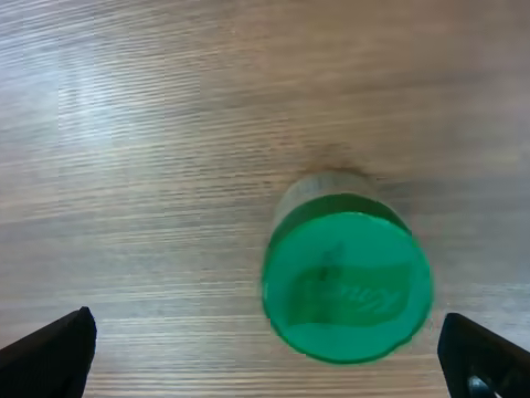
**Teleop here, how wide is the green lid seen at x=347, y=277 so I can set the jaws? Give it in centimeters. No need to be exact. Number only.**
7

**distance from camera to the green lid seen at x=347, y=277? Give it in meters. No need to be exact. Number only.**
0.14

